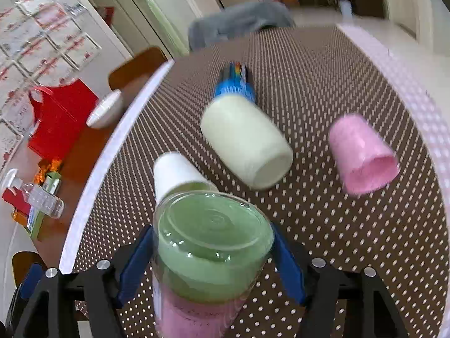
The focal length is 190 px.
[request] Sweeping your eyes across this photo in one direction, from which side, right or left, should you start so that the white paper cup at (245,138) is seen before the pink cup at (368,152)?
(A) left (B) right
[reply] (A) left
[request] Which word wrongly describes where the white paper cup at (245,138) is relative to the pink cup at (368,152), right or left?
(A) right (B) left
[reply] (A) right
